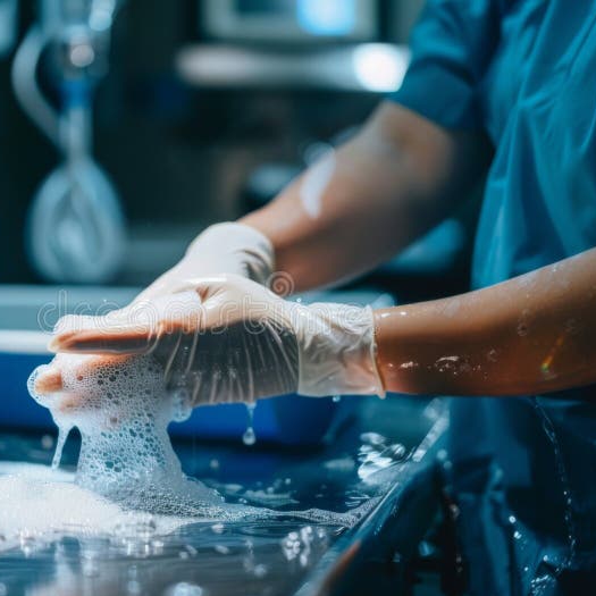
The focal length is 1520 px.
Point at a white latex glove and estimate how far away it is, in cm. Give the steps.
Location: (234, 343)
Edge pixels: (57, 333), (374, 350)
Size in pixels = sqrt((374 - 57)**2 + (350 - 333)**2) = 317 px
Actual size ~ 21.9 cm
Distance = focal length * actual size / size in pixels = 1520 * 21.9 / 317 = 105.0 cm
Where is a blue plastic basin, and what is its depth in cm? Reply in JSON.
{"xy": [3, 354], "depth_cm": 121.7}
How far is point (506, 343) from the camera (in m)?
1.030
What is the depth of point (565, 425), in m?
1.117
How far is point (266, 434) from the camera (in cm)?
120.4
